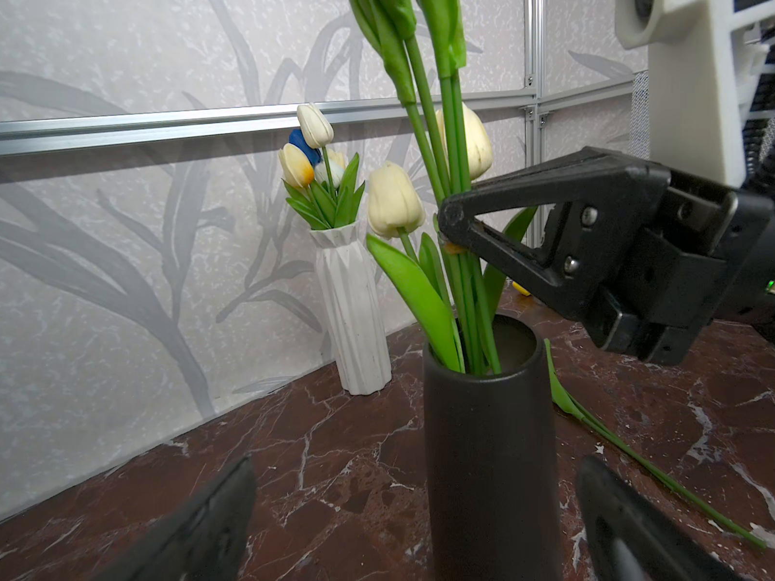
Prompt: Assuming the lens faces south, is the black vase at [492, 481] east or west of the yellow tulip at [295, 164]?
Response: west

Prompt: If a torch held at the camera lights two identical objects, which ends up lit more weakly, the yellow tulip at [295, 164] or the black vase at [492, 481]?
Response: the yellow tulip

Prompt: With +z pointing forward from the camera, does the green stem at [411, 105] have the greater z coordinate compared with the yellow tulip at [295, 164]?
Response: no

